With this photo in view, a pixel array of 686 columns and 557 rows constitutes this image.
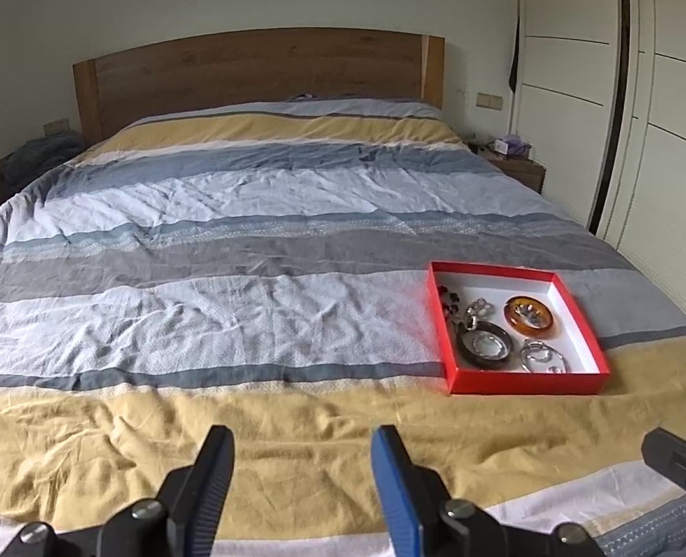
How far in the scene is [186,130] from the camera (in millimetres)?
1385

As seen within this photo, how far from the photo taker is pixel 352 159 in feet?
3.831

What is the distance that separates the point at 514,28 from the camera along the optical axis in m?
1.751

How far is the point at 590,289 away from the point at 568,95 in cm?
148.0

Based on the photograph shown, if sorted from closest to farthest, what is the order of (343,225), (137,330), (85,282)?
1. (137,330)
2. (85,282)
3. (343,225)

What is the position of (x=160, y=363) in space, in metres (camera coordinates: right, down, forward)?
(-0.203, 0.092, 0.394)

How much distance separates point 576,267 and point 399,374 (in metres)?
0.463

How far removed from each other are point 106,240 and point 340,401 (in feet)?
1.909

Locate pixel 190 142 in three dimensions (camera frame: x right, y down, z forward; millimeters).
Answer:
(-557, -529, 1340)

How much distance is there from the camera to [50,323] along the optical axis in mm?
438

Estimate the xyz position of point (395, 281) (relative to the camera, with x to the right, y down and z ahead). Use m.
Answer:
(0.074, 0.003, 0.555)

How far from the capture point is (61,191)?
1.016m

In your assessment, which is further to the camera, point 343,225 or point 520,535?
point 343,225

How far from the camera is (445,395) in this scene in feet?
1.241

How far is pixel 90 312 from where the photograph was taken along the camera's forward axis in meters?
0.457

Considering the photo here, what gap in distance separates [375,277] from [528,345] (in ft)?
0.764

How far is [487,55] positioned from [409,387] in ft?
6.996

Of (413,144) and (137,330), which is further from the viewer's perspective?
(413,144)

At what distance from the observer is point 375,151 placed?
1.294 m

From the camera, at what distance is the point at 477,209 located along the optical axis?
2.845 ft

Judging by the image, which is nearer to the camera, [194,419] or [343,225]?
[194,419]

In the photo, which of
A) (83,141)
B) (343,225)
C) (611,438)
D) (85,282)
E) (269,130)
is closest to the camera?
(611,438)

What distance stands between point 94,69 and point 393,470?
2.159 metres
